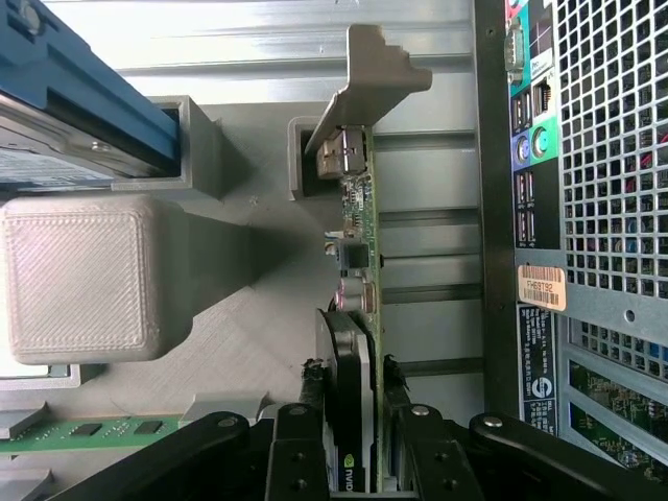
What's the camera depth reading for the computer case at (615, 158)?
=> About 12.9 cm from the camera.
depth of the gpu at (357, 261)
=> That's 13.4 cm.
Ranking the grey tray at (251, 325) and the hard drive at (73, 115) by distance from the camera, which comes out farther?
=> The grey tray is deeper.
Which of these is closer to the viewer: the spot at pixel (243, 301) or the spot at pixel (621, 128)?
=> the spot at pixel (621, 128)
